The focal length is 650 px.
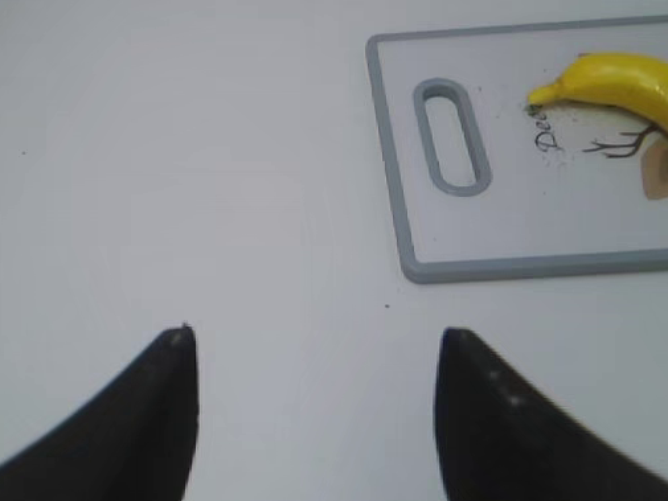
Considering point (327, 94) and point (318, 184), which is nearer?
point (318, 184)

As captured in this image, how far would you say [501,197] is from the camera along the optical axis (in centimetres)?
42.1

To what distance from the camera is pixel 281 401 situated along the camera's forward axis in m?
0.35

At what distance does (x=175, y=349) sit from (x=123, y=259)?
315 millimetres

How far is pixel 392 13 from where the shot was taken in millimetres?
537

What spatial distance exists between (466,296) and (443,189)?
76 millimetres

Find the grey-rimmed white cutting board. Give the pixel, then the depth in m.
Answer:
(408,197), 0.422 m

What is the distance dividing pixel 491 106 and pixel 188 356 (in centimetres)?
40.2

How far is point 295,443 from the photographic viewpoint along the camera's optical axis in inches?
13.35

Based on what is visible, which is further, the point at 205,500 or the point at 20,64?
the point at 20,64

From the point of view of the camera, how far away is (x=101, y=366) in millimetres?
362

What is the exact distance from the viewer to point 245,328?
0.38 metres

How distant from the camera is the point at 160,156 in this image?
45.0 cm

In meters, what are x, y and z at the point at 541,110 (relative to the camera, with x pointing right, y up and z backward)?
(0.147, 0.100, -0.463)

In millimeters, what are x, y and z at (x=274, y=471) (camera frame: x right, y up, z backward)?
(-30, -109, -332)

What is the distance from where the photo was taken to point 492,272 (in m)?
0.39

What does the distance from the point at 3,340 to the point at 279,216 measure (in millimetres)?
178

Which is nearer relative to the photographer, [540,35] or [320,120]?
[320,120]
